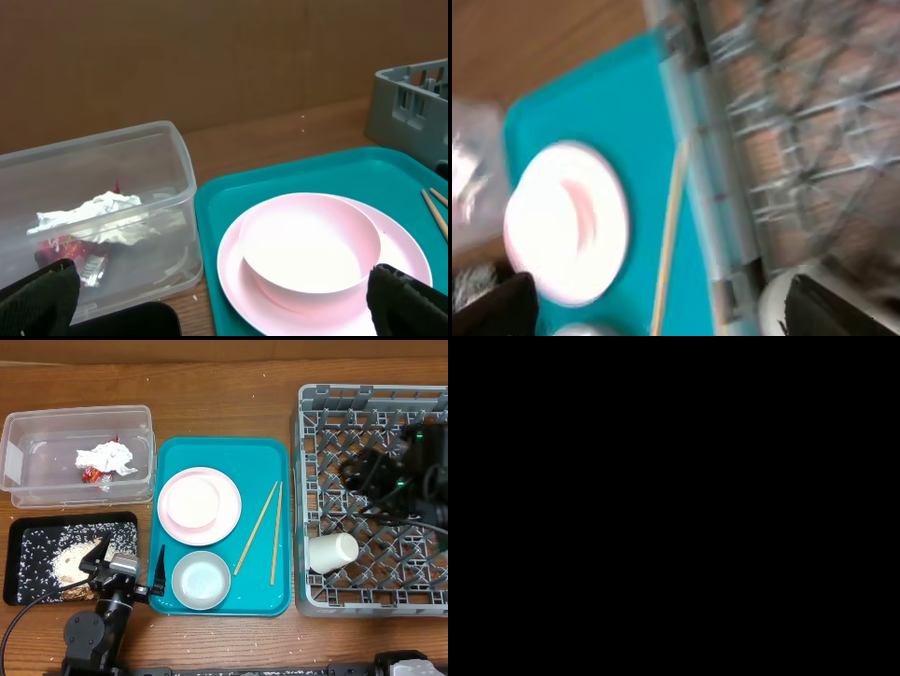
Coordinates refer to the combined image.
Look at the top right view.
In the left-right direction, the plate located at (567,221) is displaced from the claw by 10 cm to the left.
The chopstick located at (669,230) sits 28 cm from the gripper's fingertips.
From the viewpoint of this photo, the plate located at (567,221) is 39 cm away.
